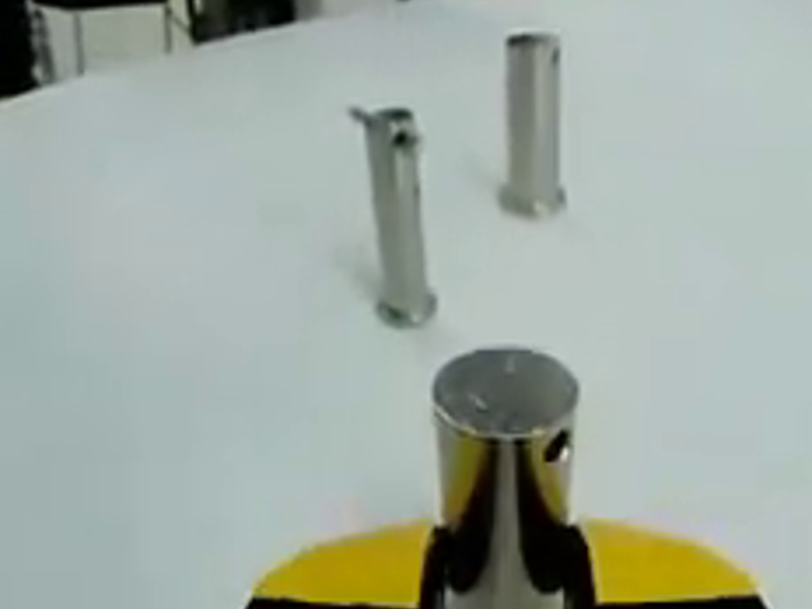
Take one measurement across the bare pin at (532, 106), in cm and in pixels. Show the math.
Actual size ≈ 6.7 cm
Endpoints: (532, 33), (532, 215)
Size in pixels = 215 − 33 = 182 px
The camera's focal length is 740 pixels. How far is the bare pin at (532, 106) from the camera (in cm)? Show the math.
Depth = focal length × actual size ÷ size in pixels = 740 × 6.7 ÷ 182 = 27.2 cm
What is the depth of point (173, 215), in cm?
28.7
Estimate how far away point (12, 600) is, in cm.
12.2
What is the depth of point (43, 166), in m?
0.343
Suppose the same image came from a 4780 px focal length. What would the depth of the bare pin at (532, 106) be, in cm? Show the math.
Depth = focal length × actual size ÷ size in pixels = 4780 × 6.7 ÷ 182 = 176.0 cm
